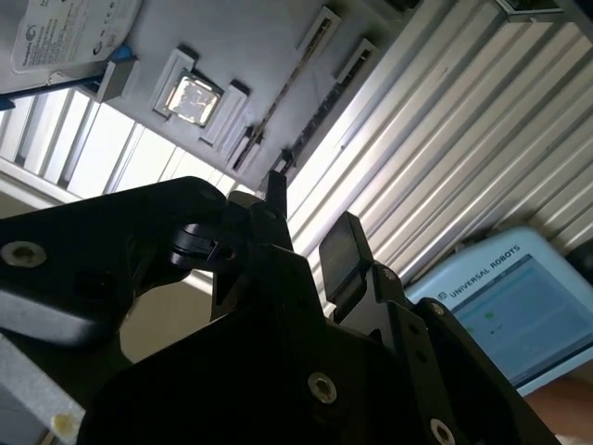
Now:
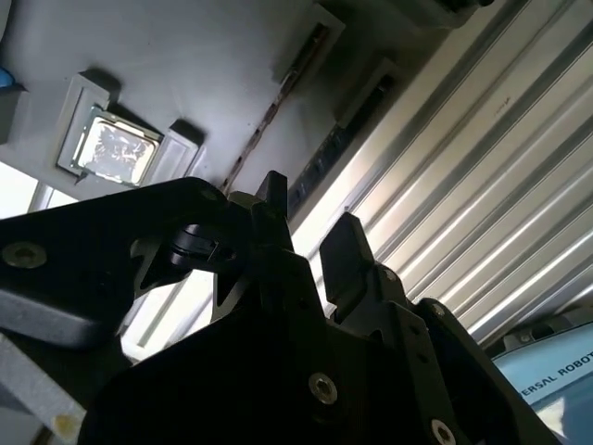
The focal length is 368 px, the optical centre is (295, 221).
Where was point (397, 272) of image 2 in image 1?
[378, 193]
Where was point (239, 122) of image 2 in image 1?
[273, 81]
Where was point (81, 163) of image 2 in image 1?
[170, 107]
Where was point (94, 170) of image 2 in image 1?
[178, 112]
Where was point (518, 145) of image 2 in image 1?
[456, 99]
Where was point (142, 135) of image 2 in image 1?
[210, 90]
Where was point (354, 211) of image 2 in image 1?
[349, 145]
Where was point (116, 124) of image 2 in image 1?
[195, 81]
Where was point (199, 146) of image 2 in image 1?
[247, 96]
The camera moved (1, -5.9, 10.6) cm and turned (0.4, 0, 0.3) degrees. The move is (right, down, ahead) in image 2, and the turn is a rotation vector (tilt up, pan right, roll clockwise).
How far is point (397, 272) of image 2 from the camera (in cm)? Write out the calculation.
Same point in image 1: (378, 193)
Lens distortion: small
Corrected for the turn = (378, 193) rotated by (-0.4, 0, -0.3) degrees = (378, 195)
Shift in y = 195 - 272 = -77 px
Pixels from centre = 195 - 221 = -26 px
Depth = (focal length * move down - pixels from centre * move ahead) / shift = (368 * (-5.9) - (-26) * 10.6) / (-77) = (-2171.2 - (-275.6)) / (-77) = -1895.6 / (-77) = 24.6 cm
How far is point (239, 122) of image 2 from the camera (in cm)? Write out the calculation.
Same point in image 1: (273, 81)
Lens distortion: small
Corrected for the turn = (273, 81) rotated by (-0.4, 0, -0.3) degrees = (272, 84)
Shift in y = 84 - 122 = -38 px
Pixels from centre = 84 - 221 = -137 px
Depth = (focal length * move down - pixels from centre * move ahead) / shift = (368 * (-5.9) - (-137) * 10.6) / (-38) = (-2171.2 - (-1452.2)) / (-38) = -719 / (-38) = 18.9 cm
